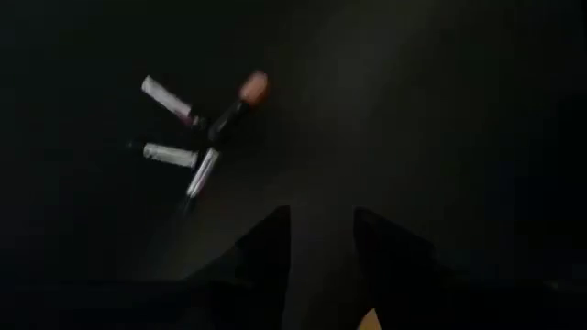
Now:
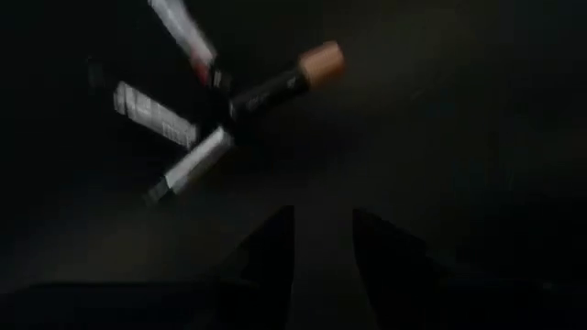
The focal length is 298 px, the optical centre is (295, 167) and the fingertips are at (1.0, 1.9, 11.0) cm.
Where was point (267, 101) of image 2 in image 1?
[229, 123]
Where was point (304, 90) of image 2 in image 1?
[250, 108]
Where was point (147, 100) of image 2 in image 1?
[161, 148]
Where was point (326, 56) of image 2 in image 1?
[256, 82]
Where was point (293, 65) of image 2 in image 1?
[238, 96]
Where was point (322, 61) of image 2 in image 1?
[255, 87]
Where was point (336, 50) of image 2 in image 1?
[260, 77]
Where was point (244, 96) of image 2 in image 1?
[215, 125]
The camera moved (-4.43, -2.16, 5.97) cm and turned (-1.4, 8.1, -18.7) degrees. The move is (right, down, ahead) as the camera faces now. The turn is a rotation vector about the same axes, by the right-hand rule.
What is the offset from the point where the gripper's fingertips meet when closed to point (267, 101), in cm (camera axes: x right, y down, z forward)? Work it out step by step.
Match in image 1: (229, 123)
Lens distortion: small
Without the rotation = (229, 123) rotated by (1.4, -8.1, 18.7) degrees = (203, 87)
Disparity in x = 203 - 267 = -64 px
Pixels from centre = 203 - 295 = -92 px
Depth = (focal length * move right - pixels from centre * move ahead) / disparity = (298 * (-4.43) - (-92) * 5.97) / (-64) = (-1320.14 - (-549.24)) / (-64) = -770.9 / (-64) = 12.0 cm
Right of the camera = (x - centre x) * depth / focal length = (267 - 295) * 12.0 / 298 = -1.1 cm
Down from the camera = (y - centre y) * depth / focal length = (101 - 167) * 12.0 / 298 = -2.7 cm
From the fingertips = (right, down, depth) - fingertips = (-1.1, -2.7, 12.0) - (1.0, 1.9, 11.0) = (-2.1, -4.6, 1.0) cm
If I closed now, would that point be between the fingertips? no
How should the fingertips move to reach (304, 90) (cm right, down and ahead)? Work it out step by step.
Match in image 1: (250, 108)
Lens distortion: small
Without the rotation = (250, 108) rotated by (1.4, -8.1, 18.7) degrees = (230, 80)
Disparity in x = 230 - 304 = -74 px
Pixels from centre = 230 - 295 = -65 px
Depth = (focal length * move right - pixels from centre * move ahead) / disparity = (298 * (-4.43) - (-65) * 5.97) / (-74) = (-1320.14 - (-388.05)) / (-74) = -932.09 / (-74) = 12.6 cm
Right of the camera = (x - centre x) * depth / focal length = (304 - 295) * 12.6 / 298 = 0.4 cm
Down from the camera = (y - centre y) * depth / focal length = (90 - 167) * 12.6 / 298 = -3.3 cm
From the fingertips = (right, down, depth) - fingertips = (0.4, -3.3, 12.6) - (1.0, 1.9, 11.0) = (-0.6, -5.2, 1.6) cm
If I closed now, would that point be between the fingertips? no
